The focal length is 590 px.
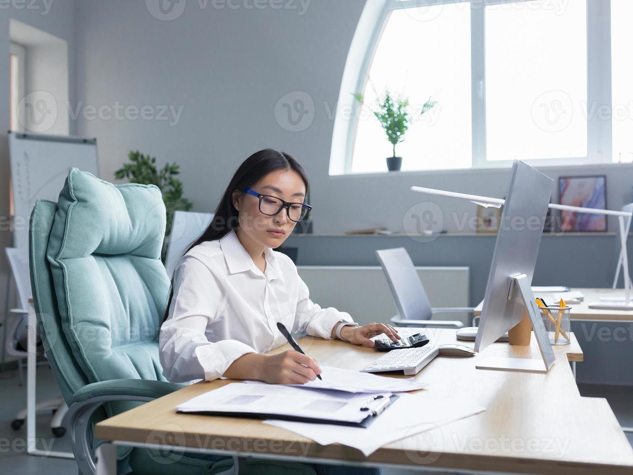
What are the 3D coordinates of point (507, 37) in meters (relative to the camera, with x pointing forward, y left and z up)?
(4.26, -1.38, 1.45)

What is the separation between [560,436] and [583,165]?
11.3 ft

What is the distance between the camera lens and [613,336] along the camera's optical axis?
12.3 feet

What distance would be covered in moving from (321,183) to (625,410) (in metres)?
2.50

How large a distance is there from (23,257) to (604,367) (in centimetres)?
379

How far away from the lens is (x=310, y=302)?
6.15ft

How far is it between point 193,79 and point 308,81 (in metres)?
1.01

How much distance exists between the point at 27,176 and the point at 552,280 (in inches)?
152

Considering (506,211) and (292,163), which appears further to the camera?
(292,163)

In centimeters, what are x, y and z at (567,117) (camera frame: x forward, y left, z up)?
(414, -177, 85)

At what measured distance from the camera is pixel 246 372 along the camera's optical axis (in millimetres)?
1160

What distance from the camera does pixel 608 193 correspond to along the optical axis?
386 centimetres

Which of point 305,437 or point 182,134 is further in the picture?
point 182,134

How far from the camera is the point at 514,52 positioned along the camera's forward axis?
425 centimetres

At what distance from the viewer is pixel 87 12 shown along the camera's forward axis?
5.20 metres

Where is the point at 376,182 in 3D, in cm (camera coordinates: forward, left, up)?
(437, -44, 41)

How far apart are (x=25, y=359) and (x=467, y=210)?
364cm

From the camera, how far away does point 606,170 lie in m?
3.86

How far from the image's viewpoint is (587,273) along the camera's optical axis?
385 cm

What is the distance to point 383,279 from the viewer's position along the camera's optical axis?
403cm

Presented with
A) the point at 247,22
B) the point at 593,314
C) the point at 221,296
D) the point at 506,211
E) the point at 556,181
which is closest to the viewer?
the point at 506,211

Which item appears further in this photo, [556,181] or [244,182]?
[556,181]

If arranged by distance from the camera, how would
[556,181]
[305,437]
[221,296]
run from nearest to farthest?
[305,437] → [221,296] → [556,181]
